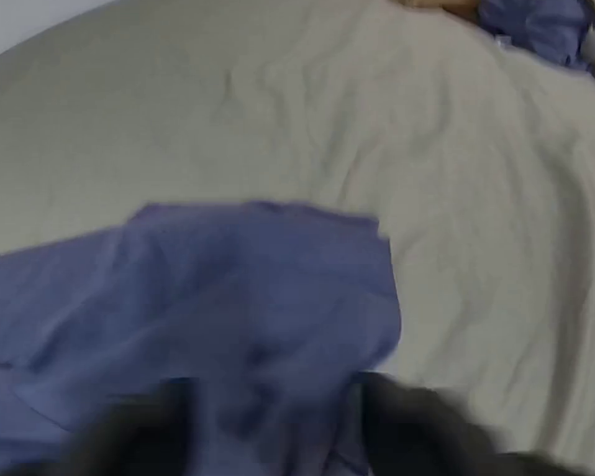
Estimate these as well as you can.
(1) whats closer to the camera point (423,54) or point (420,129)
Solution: point (420,129)
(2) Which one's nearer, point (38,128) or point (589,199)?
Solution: point (589,199)
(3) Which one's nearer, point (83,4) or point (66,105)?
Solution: point (66,105)
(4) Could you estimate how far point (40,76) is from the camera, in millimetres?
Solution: 497 mm
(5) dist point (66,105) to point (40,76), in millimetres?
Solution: 230 mm
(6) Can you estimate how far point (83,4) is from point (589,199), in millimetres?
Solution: 1253 mm
